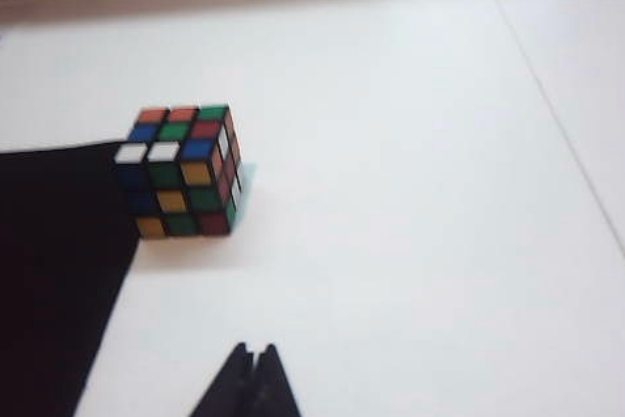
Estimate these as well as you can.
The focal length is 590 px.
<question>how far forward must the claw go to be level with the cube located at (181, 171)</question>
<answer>0.209 metres</answer>
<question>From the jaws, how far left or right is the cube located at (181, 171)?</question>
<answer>0.069 metres to the left</answer>
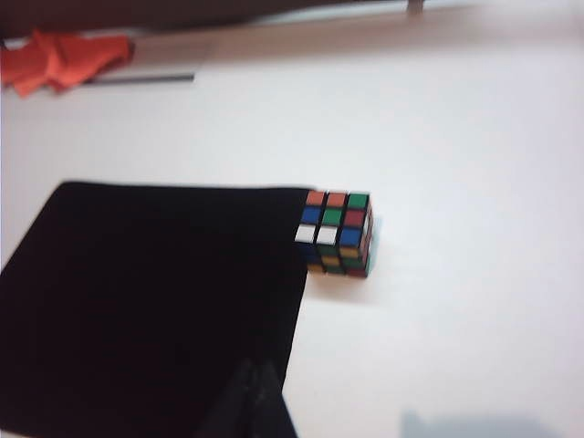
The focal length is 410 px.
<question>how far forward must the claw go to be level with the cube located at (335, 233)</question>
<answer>0.225 metres</answer>
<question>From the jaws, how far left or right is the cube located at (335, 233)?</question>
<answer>0.036 metres to the right</answer>
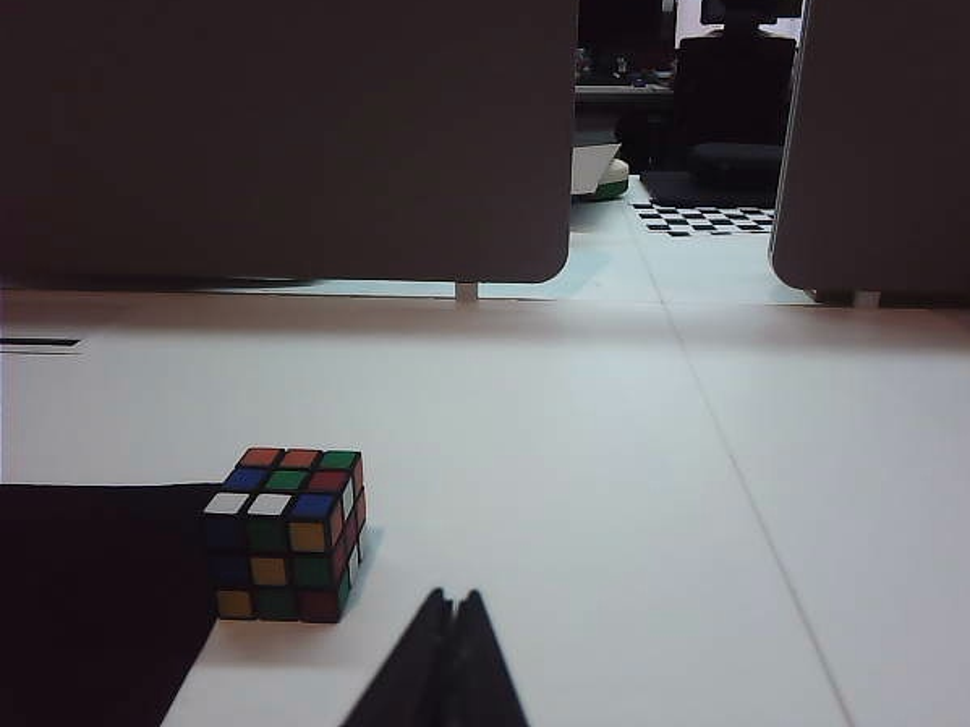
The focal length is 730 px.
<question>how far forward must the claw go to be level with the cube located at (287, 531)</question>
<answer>0.165 metres</answer>
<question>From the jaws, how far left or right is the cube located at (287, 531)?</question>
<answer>0.099 metres to the left</answer>
